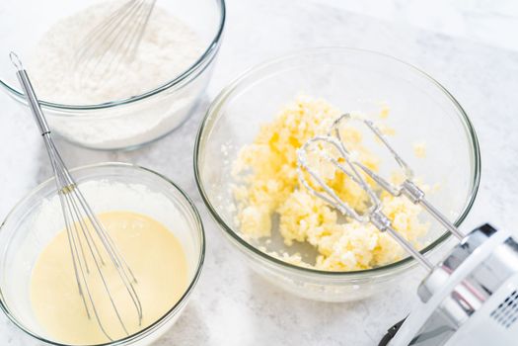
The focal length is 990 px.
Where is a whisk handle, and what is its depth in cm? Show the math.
Pixel: (31, 95)
Opposite edges: (12, 52), (46, 133)
Size in the image = √((46 − 12)² + (133 − 52)²) = 88 px
Actual size ≈ 7.2 cm
Depth = focal length × actual size / size in the image = 990 × 7.2 / 88 = 81.0 cm
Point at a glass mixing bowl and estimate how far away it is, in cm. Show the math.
Pixel: (344, 93)
Opposite edges: (194, 164), (475, 136)
Size in the image = √((475 − 194)² + (164 − 136)²) = 282 px
Actual size ≈ 25.9 cm
Depth = focal length × actual size / size in the image = 990 × 25.9 / 282 = 90.9 cm
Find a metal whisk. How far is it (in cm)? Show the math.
Pixel: (83, 228)
Opposite edges: (12, 52), (126, 333)
Size in the image = √((126 − 12)² + (333 − 52)²) = 303 px
Actual size ≈ 26.3 cm
Depth = focal length × actual size / size in the image = 990 × 26.3 / 303 = 85.9 cm
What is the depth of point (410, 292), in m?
0.865
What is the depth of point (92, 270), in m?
0.862
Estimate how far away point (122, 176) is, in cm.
89.8
